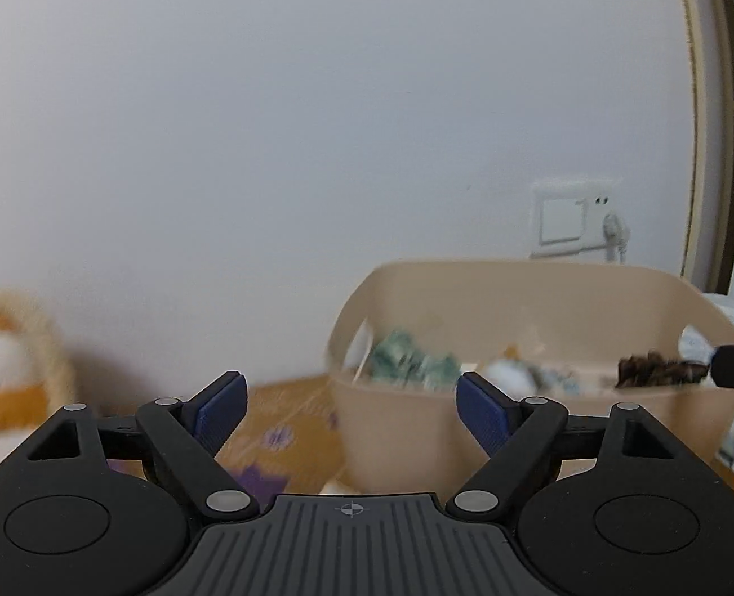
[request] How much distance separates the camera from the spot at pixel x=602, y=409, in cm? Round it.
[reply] 17 cm
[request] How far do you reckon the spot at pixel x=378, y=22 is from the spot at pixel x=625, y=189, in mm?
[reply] 394 mm
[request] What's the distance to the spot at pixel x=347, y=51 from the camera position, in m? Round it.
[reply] 0.33 m
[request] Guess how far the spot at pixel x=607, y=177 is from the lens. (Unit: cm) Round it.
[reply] 47 cm
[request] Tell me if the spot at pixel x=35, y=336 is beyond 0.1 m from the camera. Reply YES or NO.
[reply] YES
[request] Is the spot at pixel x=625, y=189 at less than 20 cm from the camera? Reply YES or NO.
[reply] NO
